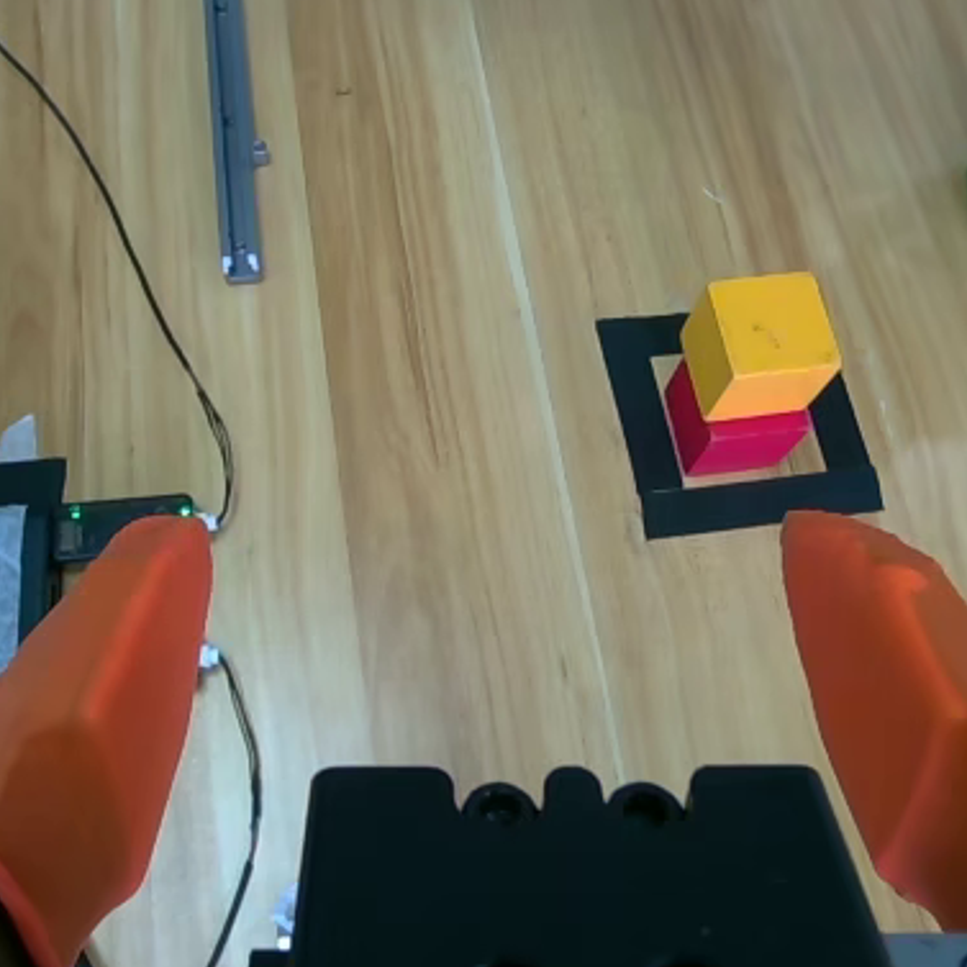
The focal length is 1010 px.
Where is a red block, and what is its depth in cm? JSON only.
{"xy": [711, 447], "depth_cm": 39.0}
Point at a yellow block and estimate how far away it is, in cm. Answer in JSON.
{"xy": [757, 342], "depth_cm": 35.0}
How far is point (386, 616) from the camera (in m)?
0.39
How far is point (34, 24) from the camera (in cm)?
48.3
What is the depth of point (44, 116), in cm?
46.4
